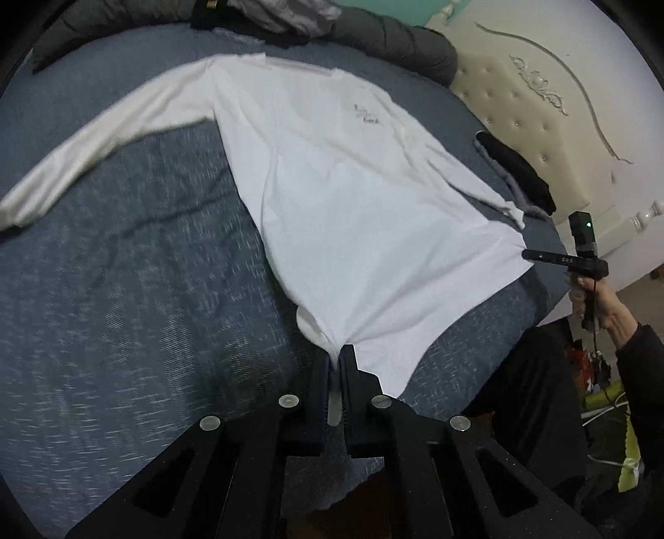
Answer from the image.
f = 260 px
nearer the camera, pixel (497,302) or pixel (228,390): pixel (228,390)
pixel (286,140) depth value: 29.9 cm
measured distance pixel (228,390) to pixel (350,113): 46.8 cm
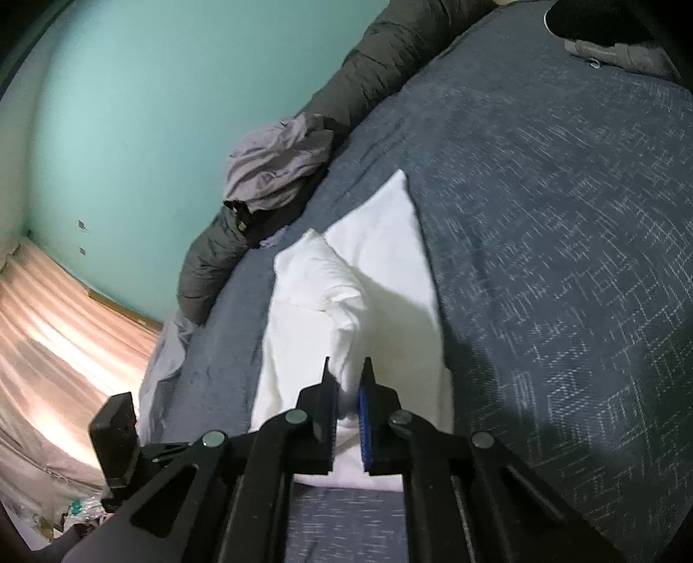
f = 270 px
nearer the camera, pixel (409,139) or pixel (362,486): pixel (362,486)
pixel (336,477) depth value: 16.2 cm
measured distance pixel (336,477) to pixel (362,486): 2.2 cm
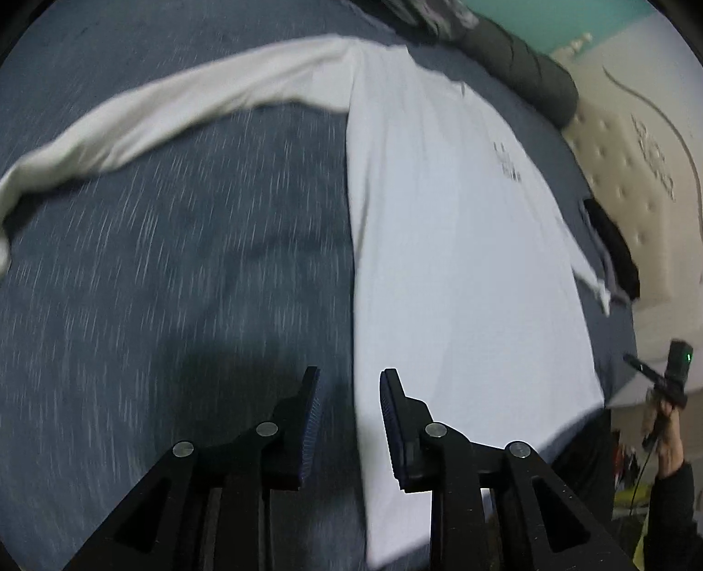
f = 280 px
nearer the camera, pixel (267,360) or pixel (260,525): pixel (260,525)
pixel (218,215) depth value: 17.4 cm
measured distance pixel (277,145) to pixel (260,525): 24.2 cm
